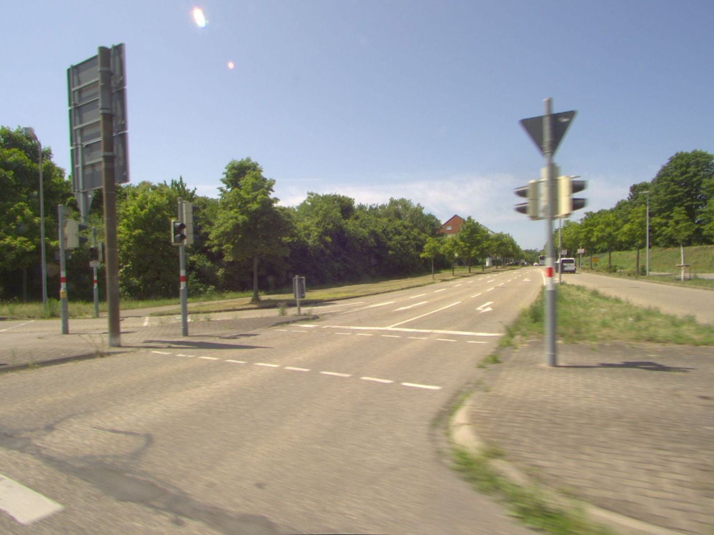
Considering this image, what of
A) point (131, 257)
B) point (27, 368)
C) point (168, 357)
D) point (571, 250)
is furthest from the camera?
point (571, 250)

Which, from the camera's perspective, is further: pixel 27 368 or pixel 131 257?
pixel 131 257

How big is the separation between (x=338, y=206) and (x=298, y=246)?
2089 cm

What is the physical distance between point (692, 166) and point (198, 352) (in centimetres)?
7532

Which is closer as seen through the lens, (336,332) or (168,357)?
(168,357)

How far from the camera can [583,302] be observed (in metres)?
18.8

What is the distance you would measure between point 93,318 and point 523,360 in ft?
54.2

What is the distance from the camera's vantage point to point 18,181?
83.5 ft

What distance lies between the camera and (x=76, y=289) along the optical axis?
2909cm

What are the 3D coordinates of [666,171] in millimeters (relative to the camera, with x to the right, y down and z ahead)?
(43582, -13046, 64423)

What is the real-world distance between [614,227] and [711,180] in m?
21.4

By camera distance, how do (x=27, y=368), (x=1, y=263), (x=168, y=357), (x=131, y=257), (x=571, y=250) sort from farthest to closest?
1. (x=571, y=250)
2. (x=131, y=257)
3. (x=1, y=263)
4. (x=168, y=357)
5. (x=27, y=368)

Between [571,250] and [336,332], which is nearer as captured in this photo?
[336,332]

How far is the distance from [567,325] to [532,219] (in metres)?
4.87

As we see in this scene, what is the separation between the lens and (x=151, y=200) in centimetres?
2861

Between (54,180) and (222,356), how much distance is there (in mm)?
28949

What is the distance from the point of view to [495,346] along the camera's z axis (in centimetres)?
938

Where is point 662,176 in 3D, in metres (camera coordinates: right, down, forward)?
(43.79, -12.51, 65.59)

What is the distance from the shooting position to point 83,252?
30.2m

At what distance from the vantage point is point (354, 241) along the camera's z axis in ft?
166

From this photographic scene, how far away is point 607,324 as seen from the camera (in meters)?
10.7

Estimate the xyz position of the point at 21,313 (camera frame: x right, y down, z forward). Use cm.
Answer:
(-1383, 182, 1732)

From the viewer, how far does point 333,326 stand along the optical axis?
13470 mm
